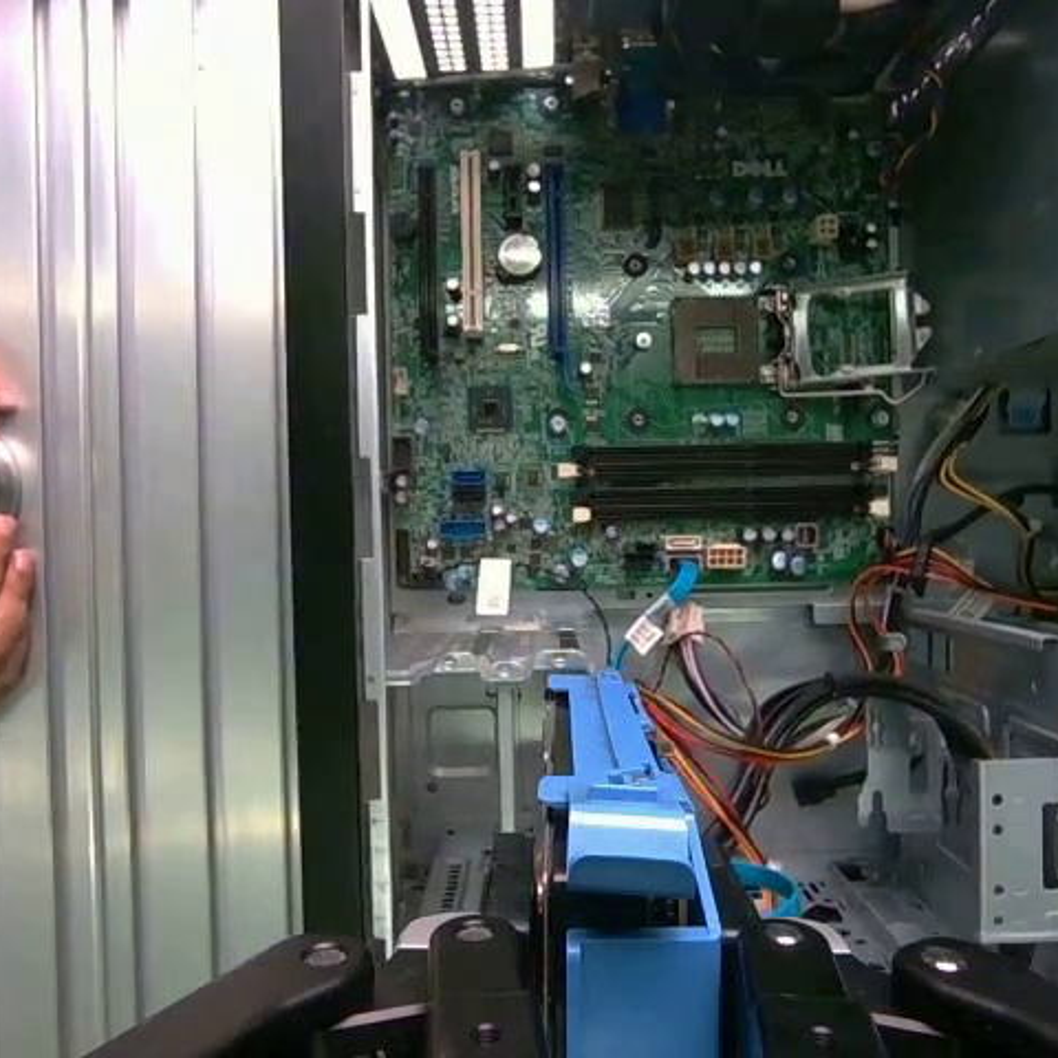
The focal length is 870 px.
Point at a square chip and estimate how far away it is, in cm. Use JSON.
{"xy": [715, 329], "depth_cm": 41.9}
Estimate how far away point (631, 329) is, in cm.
42.0
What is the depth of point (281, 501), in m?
0.44
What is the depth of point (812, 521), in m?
0.42
